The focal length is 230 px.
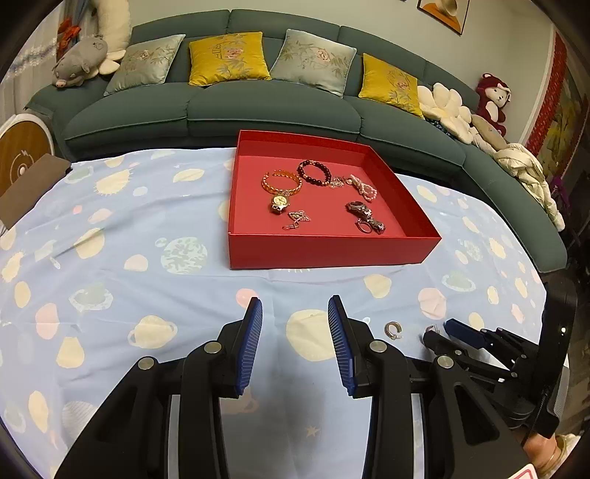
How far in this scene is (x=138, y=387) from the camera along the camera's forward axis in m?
0.051

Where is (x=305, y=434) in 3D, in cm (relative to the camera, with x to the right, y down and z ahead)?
(0.7, 14.0, 12.9)

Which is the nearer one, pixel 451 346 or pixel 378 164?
pixel 451 346

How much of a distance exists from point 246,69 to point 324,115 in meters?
0.523

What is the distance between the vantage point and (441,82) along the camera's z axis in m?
1.142

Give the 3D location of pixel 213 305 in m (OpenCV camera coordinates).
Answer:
(-0.072, 0.050, 0.187)

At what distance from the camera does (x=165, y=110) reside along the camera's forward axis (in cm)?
66.1

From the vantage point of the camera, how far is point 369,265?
24.9 centimetres

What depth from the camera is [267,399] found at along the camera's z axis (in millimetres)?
144

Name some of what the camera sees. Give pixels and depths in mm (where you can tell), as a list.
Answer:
- gold bracelet (282, 182)
- green sofa (258, 107): 733 mm
- brown board (29, 184)
- dark bead bracelet (314, 173)
- red tray (332, 250): 216 mm
- earring (392, 329): 202 mm

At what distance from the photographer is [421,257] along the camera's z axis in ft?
0.848

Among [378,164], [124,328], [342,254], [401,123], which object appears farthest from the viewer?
[401,123]

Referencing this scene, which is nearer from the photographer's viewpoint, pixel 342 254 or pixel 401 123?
pixel 342 254

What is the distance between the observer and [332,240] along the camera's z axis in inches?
8.02

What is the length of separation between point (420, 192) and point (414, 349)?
333mm

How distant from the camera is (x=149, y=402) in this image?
0.047 metres

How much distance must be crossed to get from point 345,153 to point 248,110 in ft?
1.800

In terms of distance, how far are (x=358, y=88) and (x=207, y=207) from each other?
128.0 centimetres
